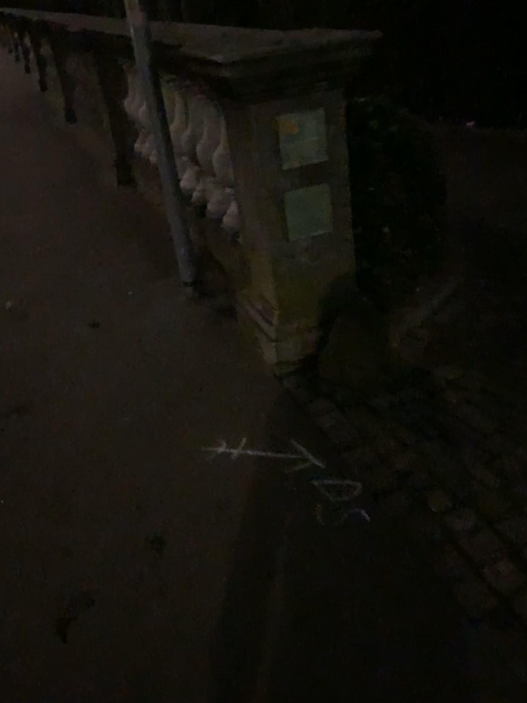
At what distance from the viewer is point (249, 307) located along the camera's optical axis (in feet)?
9.70

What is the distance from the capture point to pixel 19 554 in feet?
6.28

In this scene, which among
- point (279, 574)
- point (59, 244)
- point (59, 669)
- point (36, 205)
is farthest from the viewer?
point (36, 205)

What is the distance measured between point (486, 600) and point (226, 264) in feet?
6.49

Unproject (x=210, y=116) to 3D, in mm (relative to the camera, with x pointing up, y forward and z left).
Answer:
(1178, 3482, 266)

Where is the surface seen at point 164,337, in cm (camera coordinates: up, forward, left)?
(6, 290, 41)

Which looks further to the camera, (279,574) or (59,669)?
(279,574)

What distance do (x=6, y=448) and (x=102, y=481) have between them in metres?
0.45

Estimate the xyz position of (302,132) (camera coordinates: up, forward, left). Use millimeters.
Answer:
(718, 2280, -128)

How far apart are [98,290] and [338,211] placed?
148 cm

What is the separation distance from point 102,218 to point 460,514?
10.9ft

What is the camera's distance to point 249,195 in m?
2.46

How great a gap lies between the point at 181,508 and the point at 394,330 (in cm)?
134

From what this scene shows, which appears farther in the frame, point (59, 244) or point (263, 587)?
point (59, 244)

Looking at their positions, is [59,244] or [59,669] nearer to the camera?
[59,669]

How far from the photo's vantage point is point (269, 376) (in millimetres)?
2500

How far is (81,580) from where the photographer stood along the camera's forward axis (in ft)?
5.88

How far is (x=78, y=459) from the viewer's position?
7.39 ft

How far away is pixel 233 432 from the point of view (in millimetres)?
2243

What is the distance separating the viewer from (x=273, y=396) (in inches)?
94.2

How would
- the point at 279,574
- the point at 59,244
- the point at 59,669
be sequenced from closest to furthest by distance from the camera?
the point at 59,669 < the point at 279,574 < the point at 59,244

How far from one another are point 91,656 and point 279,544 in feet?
1.70

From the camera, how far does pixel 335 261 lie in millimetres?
2517
